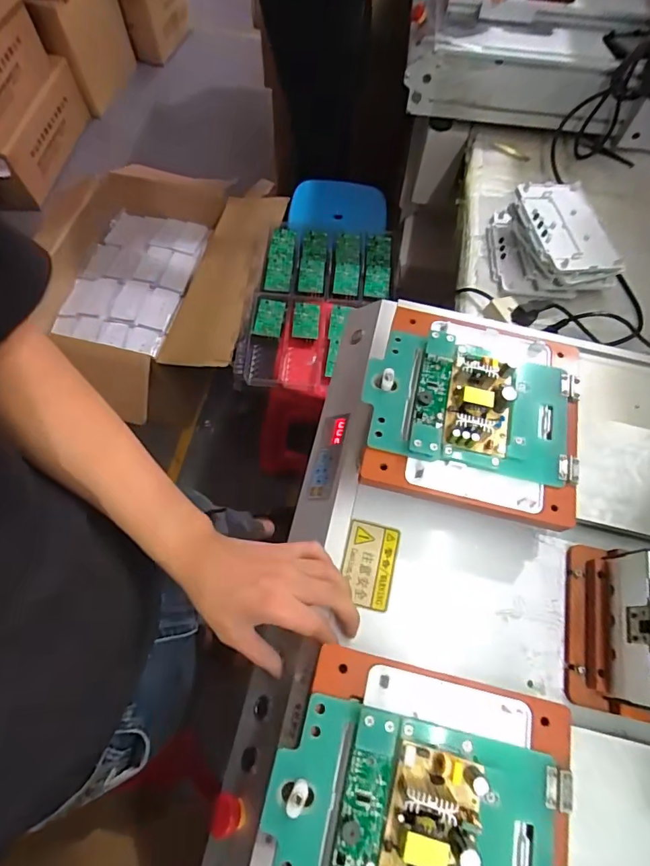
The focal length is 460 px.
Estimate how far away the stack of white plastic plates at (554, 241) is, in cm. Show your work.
Edges: (488, 261), (622, 261)
Actual span ≈ 22.9 cm
Span in the image = 622 - 488 = 134 px
Depth = focal length · actual span / span in the image = 460 · 22.9 / 134 = 78.6 cm
